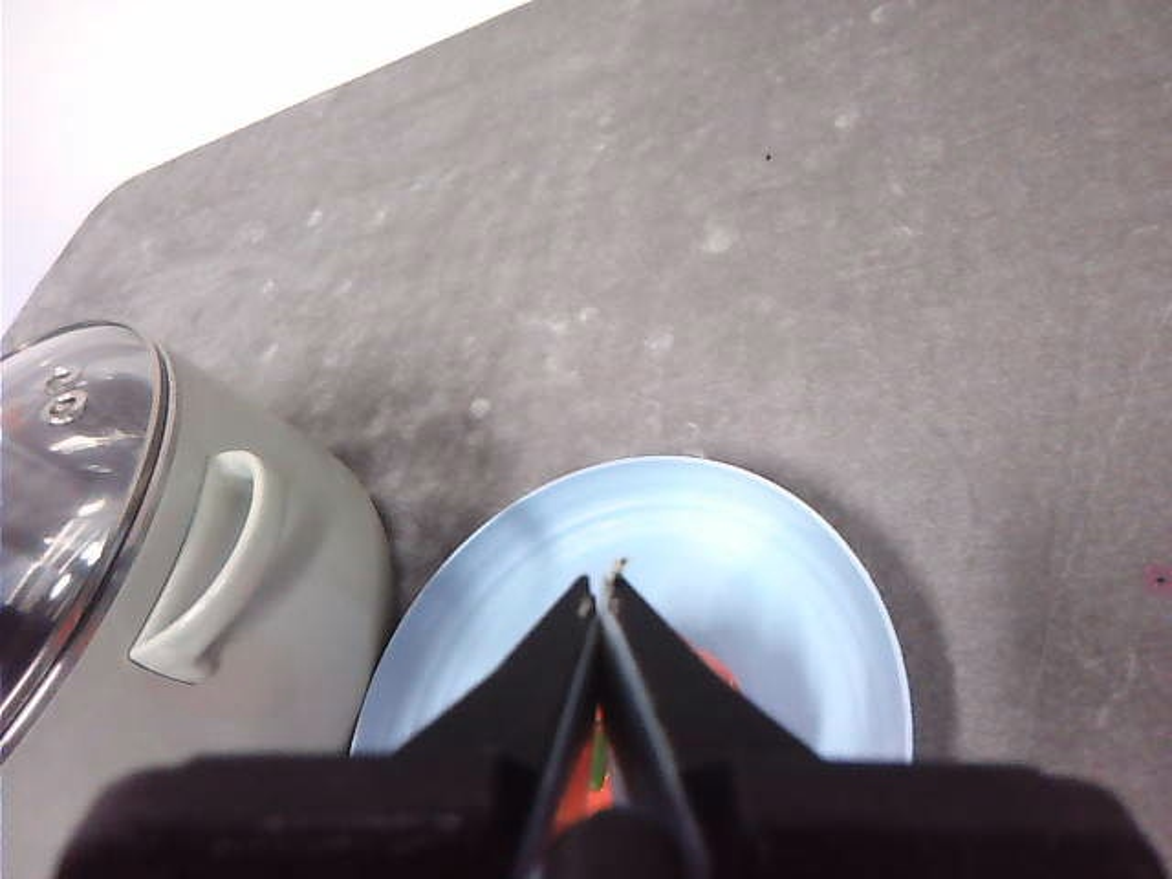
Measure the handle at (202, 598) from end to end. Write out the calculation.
True size: about 7.0 cm
Edges: (170, 676), (261, 460)
Size in pixels = sqrt((261 - 170)^2 + (676 - 460)^2) = 234 px
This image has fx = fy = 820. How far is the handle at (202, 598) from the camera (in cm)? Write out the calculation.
Distance = focal length * true size / size in pixels = 820 * 7.0 / 234 = 24.5 cm
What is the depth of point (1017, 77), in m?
0.370
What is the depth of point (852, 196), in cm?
37.9
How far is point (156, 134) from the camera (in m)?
0.854
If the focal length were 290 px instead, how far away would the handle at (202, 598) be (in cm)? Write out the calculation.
Distance = focal length * true size / size in pixels = 290 * 7.0 / 234 = 8.7 cm
